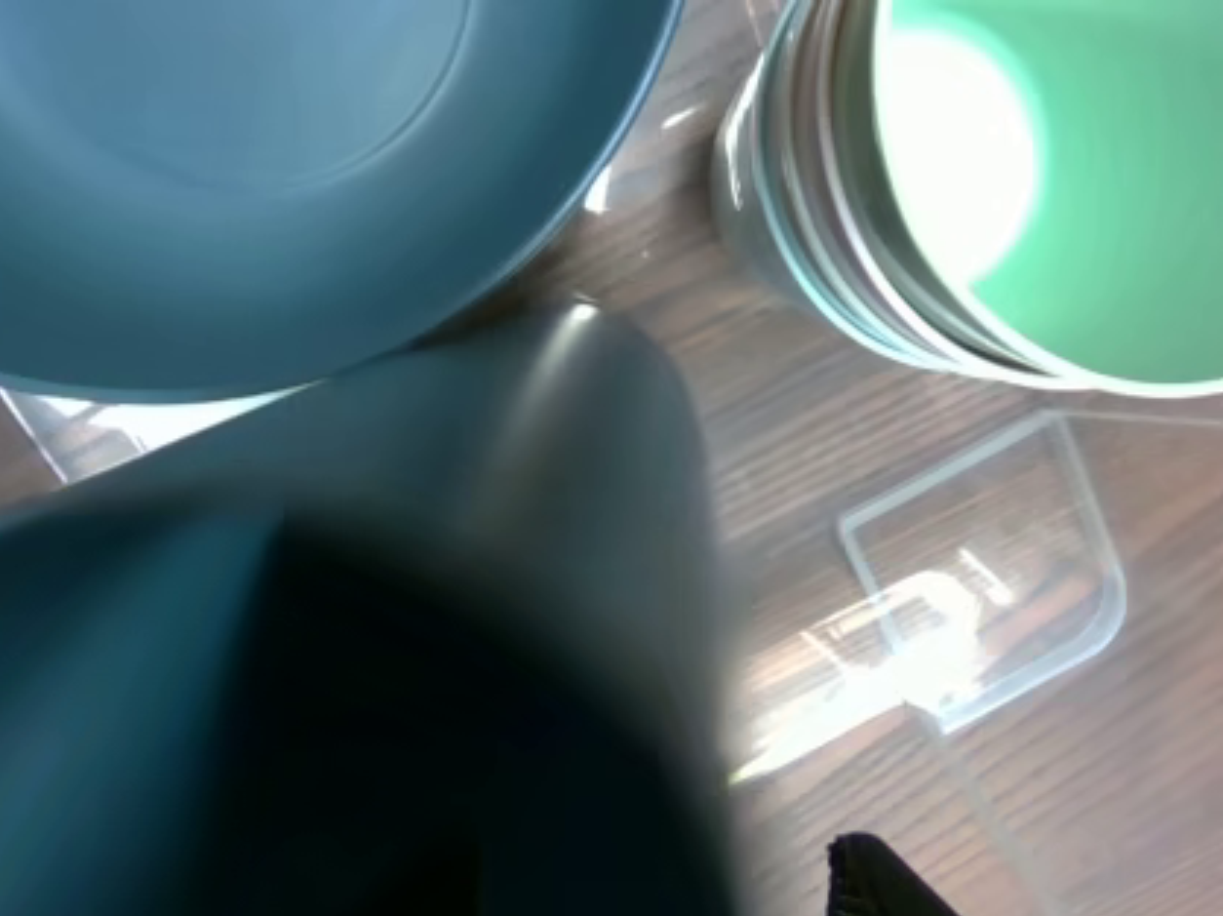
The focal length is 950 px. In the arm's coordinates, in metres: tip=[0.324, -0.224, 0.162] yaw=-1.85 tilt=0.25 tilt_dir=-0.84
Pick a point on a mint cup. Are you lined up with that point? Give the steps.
Mint cup: pixel (1180, 165)
Going straight down, the gripper lands at: (576, 503)
Error right in the image ≈ 0.088 m
Error up in the image ≈ 0.076 m
Image right, in the arm's axes = (cos(yaw), sin(yaw)) = (cos(-1.85), sin(-1.85)) = (-0.276, -0.961)
Image up, in the arm's axes = (-sin(yaw), cos(yaw)) = (0.961, -0.276)
Move = error right × image right + error up × image up = 0.088 × (-0.276, -0.961) + 0.076 × (0.961, -0.276) = (0.049, -0.106) m
Goal = tip + move = (0.324, -0.224) + (0.049, -0.106) = (0.373, -0.330) m
Length of the move = √(0.049² + (-0.106)²) = 0.117 m
Lined up (within 0.02 m)? 0.117 ≥ 0.02, so no
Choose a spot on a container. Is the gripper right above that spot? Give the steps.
Container: pixel (1168, 642)
Going straight down, the gripper lands at: (576, 503)
Error right in the image ≈ 0.182 m
Error up in the image ≈ -0.047 m
Image right, in the arm's axes = (cos(yaw), sin(yaw)) = (cos(-1.85), sin(-1.85)) = (-0.276, -0.961)
Image up, in the arm's axes = (-sin(yaw), cos(yaw)) = (0.961, -0.276)
Move = error right × image right + error up × image up = 0.182 × (-0.276, -0.961) + (-0.047) × (0.961, -0.276) = (-0.095, -0.162) m
Goal = tip + move = (0.324, -0.224) + (-0.095, -0.162) = (0.229, -0.386) m
Length of the move = √((-0.095)² + (-0.162)²) = 0.188 m
Lined up (within 0.02 m)? 0.188 ≥ 0.02, so no
